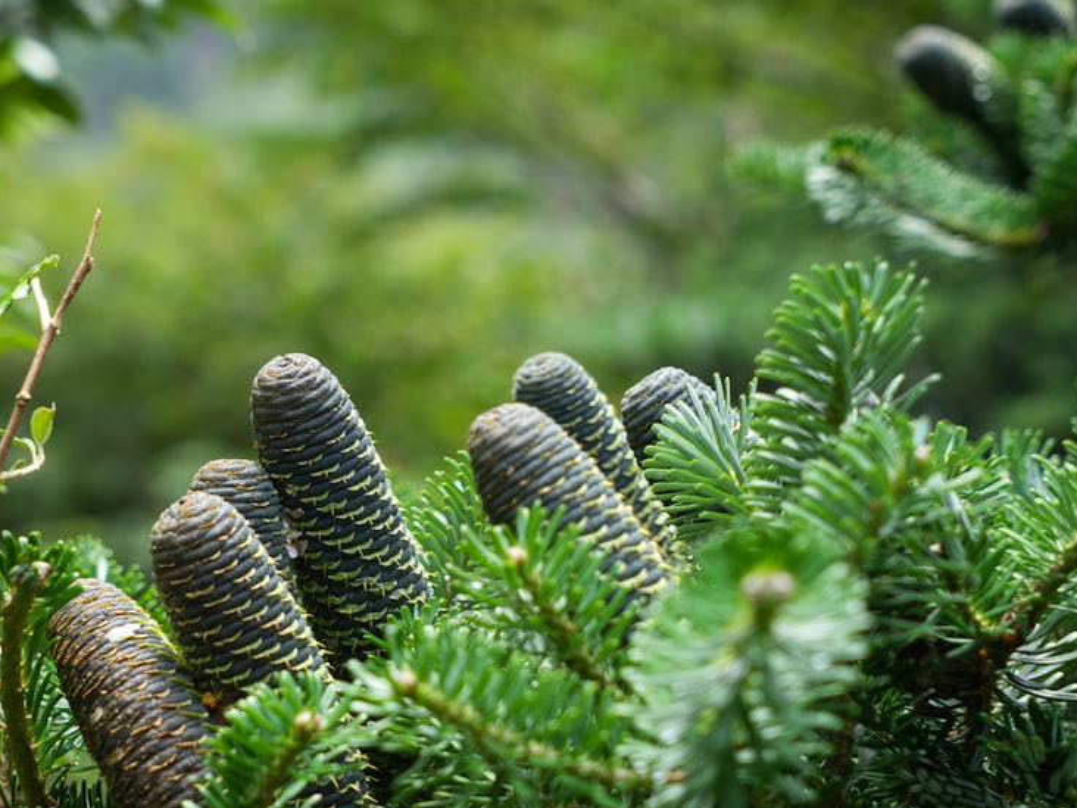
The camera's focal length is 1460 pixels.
Q1. Which one is closer to the lens, the fir branch @ (512, 742) or the green stem @ (16, 683), in this image?
A1. The fir branch.

Q2. How far into the scene is the upright fir cone @ (237, 615), counting from the camera?
A2. Around 13.4 inches.

